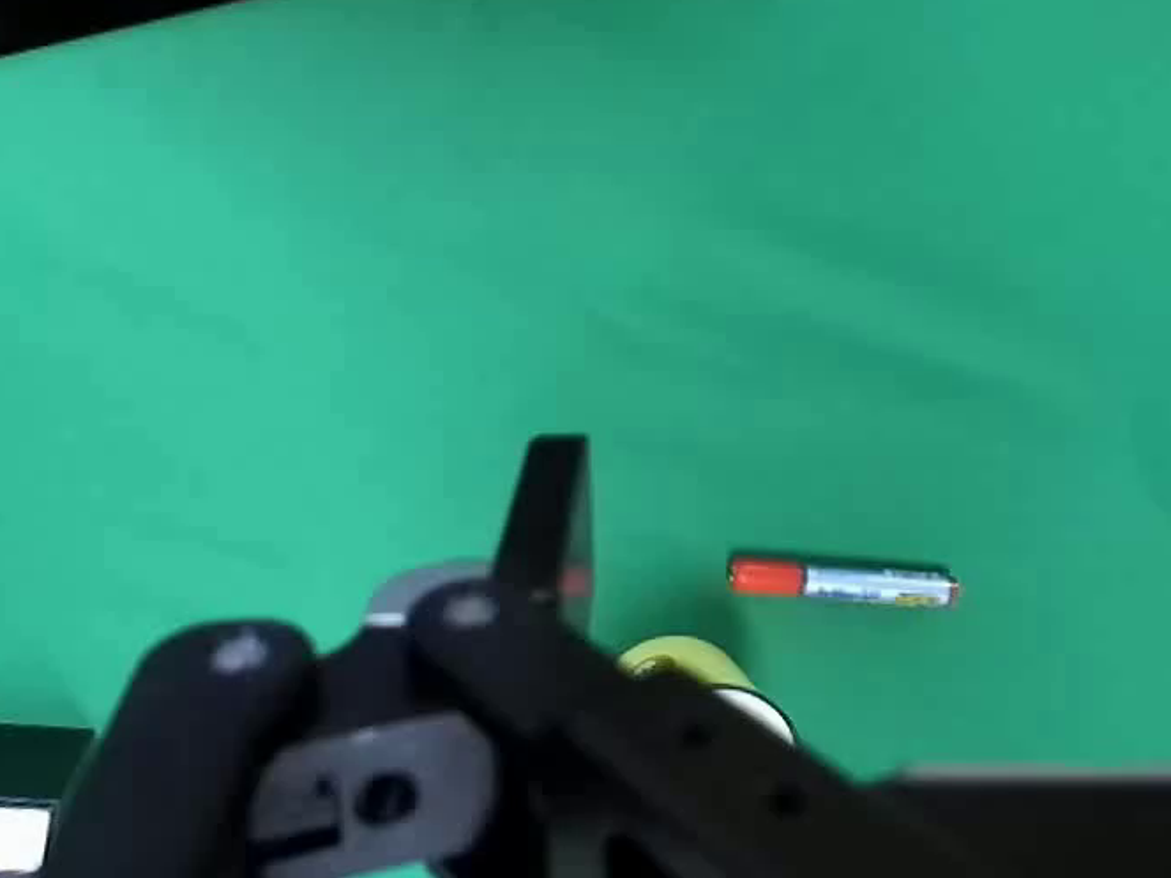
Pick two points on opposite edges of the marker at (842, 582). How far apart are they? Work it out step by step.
Physical size: about 13.0 cm
Edge pixels: (728, 574), (959, 591)
Size in the image = sqrt((959 - 728)^2 + (591 - 574)^2) = 232 px
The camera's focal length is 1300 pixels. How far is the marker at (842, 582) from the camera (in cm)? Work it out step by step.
Depth = focal length * physical size / size in the image = 1300 * 13.0 / 232 = 72.8 cm
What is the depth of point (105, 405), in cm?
60.7
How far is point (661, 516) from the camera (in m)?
0.676
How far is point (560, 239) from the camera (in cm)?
64.3
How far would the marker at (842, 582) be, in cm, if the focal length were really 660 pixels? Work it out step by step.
Depth = focal length * physical size / size in the image = 660 * 13.0 / 232 = 37.0 cm
